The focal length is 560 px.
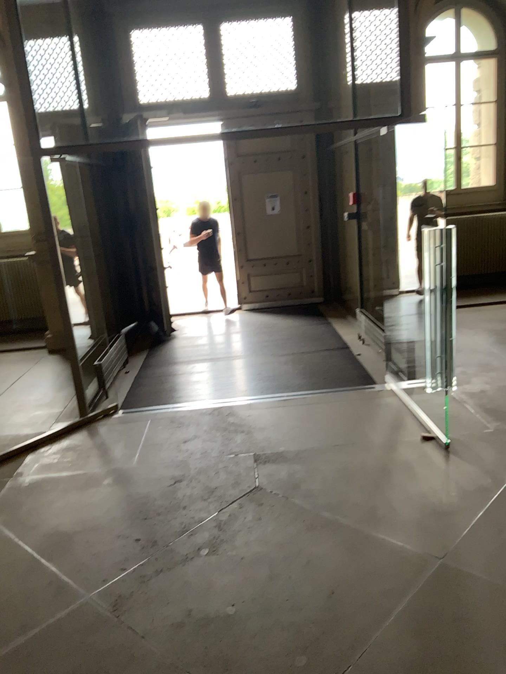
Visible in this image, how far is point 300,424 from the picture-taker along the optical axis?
4.58 meters

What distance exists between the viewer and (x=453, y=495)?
11.1ft

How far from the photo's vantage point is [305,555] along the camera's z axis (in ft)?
9.68

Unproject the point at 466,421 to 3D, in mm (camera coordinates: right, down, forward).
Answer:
(1657, 673, 4383)

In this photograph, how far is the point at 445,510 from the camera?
10.6ft

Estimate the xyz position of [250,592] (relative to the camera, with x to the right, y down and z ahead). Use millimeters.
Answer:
(-18, 1245, 2717)

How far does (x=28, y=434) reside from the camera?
15.4 ft

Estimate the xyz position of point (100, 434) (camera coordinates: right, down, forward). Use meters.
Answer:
(-1.29, 0.83, 4.71)

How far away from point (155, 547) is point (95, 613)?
522 millimetres

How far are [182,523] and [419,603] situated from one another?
4.64 ft

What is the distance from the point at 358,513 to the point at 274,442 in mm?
1130

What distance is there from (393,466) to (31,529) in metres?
2.34

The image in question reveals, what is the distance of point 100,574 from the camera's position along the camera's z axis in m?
2.95

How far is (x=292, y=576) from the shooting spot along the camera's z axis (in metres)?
2.80

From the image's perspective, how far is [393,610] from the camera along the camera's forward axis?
2.52 m

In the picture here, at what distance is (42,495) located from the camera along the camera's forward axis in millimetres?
3812

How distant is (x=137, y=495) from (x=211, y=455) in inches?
26.0
